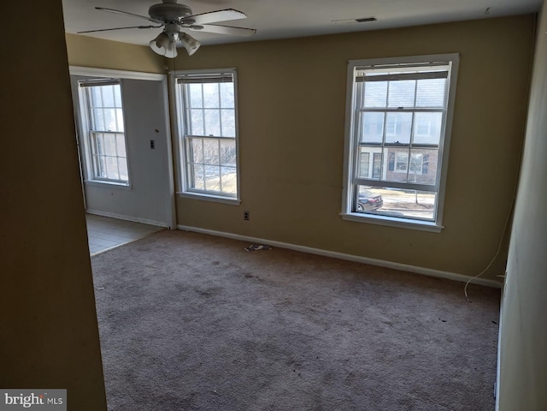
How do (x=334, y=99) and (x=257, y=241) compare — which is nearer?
(x=334, y=99)

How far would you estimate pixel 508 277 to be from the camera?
269 centimetres

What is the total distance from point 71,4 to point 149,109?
7.88ft

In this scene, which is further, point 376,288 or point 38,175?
point 376,288

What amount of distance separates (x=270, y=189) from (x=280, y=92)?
1.12 meters

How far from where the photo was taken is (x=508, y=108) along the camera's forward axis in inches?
129

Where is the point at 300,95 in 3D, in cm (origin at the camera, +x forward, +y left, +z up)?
(420, -29, 119)

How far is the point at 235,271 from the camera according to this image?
4.02m

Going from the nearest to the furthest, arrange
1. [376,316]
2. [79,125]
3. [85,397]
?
[85,397], [376,316], [79,125]

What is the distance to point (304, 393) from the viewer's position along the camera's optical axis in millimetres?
2299

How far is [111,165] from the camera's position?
19.7ft

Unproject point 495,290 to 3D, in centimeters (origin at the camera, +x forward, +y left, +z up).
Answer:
(357, -204, -78)

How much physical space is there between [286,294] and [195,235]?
2052 millimetres

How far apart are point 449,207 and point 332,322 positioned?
164cm

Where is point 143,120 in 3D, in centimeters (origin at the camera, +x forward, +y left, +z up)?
(532, 179, 117)

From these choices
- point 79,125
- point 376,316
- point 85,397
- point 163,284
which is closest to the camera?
point 85,397

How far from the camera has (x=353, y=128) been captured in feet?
13.2

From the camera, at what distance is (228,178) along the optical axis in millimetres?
5023

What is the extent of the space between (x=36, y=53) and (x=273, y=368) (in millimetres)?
2177

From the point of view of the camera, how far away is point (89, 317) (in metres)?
1.32

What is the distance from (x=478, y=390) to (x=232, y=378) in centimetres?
148

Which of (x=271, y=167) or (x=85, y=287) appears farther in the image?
(x=271, y=167)

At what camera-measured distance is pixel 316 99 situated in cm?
412
